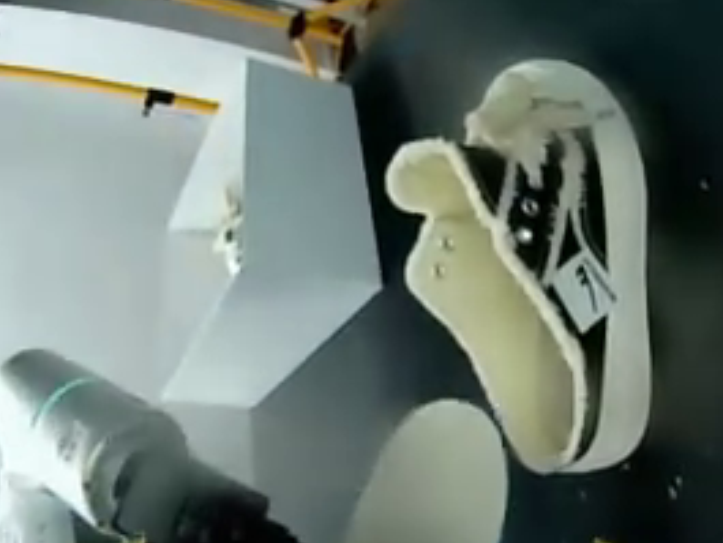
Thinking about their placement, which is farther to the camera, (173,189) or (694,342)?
(173,189)

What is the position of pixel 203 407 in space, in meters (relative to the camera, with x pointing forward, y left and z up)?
(1.640, 0.475, -0.397)

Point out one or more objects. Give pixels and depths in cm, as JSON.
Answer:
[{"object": "insole", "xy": [429, 508], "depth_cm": 28.0}, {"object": "shoe", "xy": [547, 266], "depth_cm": 27.1}]

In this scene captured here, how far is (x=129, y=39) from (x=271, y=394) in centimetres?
187.1

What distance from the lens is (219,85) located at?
7.559 ft

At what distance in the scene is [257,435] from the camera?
789 millimetres

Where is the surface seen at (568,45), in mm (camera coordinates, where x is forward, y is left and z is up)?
(380, -148, 170)

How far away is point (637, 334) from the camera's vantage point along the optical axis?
279 millimetres

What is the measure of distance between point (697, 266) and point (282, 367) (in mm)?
520

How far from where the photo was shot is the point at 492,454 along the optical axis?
28.0 centimetres

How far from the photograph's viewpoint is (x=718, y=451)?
23.7 centimetres

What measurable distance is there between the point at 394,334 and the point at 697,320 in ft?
0.987

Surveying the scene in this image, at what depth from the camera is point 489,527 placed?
0.258 metres

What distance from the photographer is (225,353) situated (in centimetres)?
63.5

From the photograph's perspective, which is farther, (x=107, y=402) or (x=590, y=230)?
(x=107, y=402)

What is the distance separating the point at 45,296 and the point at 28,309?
0.222 feet

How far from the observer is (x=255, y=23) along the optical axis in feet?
7.657

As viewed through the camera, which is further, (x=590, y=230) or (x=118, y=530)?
(x=118, y=530)
